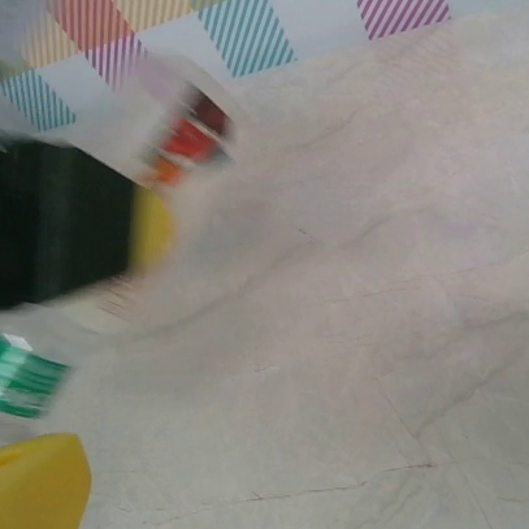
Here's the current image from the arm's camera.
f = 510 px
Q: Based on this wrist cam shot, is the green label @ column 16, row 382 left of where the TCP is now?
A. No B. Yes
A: B. Yes
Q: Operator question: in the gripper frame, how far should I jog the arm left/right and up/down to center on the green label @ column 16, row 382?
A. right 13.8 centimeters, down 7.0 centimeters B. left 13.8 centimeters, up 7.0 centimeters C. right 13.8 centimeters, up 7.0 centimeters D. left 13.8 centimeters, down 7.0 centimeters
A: D. left 13.8 centimeters, down 7.0 centimeters
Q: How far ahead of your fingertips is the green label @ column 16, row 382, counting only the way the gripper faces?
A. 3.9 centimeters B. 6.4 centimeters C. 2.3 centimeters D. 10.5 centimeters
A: D. 10.5 centimeters
